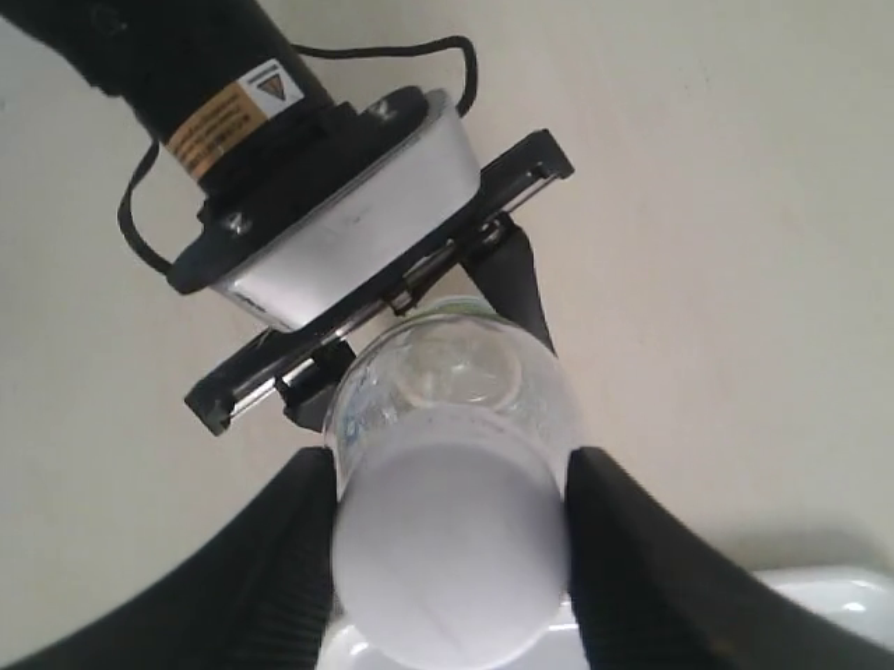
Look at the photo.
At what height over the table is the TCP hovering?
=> The drop is 0.221 m.
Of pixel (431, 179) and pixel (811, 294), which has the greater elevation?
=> It's pixel (431, 179).
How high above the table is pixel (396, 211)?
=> Its height is 0.192 m.
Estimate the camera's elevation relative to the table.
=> The camera is at 0.344 m.
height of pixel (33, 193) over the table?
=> Its height is 0.000 m.
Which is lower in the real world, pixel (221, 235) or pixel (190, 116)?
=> Pixel (190, 116) is lower.
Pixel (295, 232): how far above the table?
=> Its height is 0.197 m.
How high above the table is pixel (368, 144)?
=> Its height is 0.199 m.
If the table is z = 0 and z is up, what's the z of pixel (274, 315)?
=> Its height is 0.183 m.
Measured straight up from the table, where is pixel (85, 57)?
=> Its height is 0.175 m.
